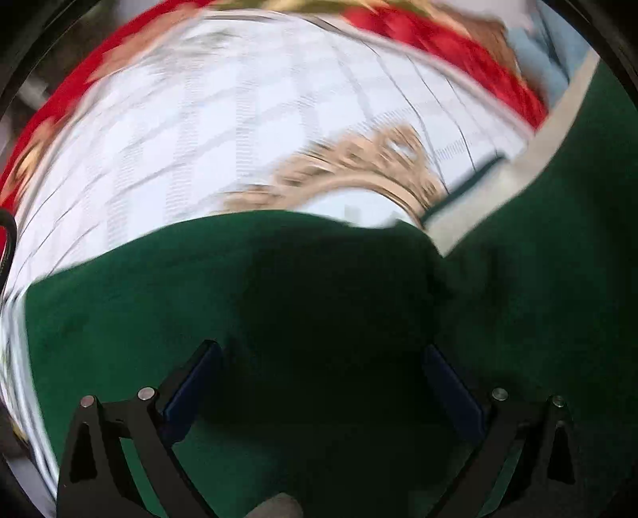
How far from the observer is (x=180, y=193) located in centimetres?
19.7

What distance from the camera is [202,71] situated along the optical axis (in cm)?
22.0

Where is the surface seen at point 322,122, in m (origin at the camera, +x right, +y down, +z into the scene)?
(0.005, -0.155, 0.229)

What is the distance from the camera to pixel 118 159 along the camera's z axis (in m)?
0.19

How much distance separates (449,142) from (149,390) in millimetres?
357

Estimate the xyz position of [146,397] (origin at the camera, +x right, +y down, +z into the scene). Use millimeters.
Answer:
(-58, 44, 60)

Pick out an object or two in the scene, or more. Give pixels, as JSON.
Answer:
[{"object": "bedspread", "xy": [239, 132]}, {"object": "dark green garment", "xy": [359, 319]}, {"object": "pale blue cloth", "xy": [566, 52]}]

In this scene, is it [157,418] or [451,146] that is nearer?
[157,418]

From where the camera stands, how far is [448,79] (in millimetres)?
285

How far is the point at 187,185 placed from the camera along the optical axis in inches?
7.83

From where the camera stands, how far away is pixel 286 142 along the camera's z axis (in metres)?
0.22

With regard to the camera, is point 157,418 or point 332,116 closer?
point 157,418

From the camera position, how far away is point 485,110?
0.29m

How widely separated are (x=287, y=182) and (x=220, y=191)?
0.203ft

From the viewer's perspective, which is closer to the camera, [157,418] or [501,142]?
[157,418]

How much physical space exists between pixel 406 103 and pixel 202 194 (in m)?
0.27

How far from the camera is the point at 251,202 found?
0.674 ft
